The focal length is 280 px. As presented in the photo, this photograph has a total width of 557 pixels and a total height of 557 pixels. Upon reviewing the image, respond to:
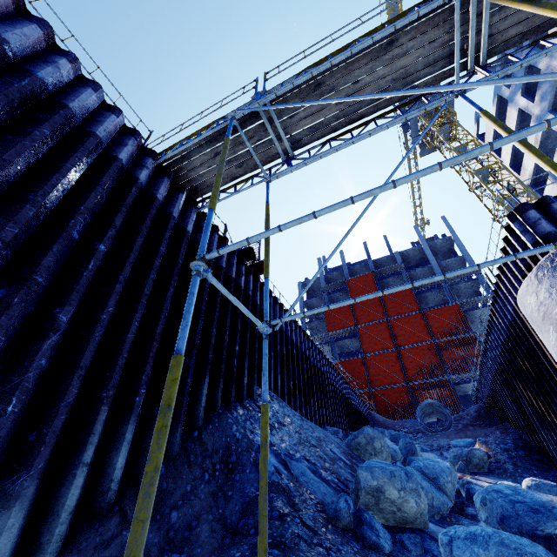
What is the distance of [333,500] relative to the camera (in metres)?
4.11

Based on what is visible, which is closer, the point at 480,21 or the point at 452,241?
the point at 480,21

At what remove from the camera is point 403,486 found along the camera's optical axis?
4250mm

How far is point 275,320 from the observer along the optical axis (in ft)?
12.9

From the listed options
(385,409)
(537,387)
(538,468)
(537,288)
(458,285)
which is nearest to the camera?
(537,288)

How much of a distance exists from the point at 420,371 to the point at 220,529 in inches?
1240

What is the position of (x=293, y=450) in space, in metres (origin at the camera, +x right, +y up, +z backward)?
(0.31, -3.47, -5.62)

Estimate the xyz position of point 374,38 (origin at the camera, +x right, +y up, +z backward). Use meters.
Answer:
(1.56, 3.88, -4.50)

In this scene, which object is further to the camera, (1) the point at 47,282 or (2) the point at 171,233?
(2) the point at 171,233

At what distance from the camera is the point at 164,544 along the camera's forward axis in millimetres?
3336

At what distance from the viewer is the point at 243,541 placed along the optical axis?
336cm

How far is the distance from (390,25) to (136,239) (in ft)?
18.4

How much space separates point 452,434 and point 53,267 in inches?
845

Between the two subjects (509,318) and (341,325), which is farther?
(341,325)

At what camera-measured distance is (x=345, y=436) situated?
1055cm

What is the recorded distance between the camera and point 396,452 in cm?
931

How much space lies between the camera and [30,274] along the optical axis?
3441 mm

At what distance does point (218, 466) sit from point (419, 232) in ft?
149

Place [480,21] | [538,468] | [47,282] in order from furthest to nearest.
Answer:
1. [538,468]
2. [480,21]
3. [47,282]

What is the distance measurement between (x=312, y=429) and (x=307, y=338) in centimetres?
604

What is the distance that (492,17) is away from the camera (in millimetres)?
4867

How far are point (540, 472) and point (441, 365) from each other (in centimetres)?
2246

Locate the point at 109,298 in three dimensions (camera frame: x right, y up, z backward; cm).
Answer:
(-262, -32, -431)
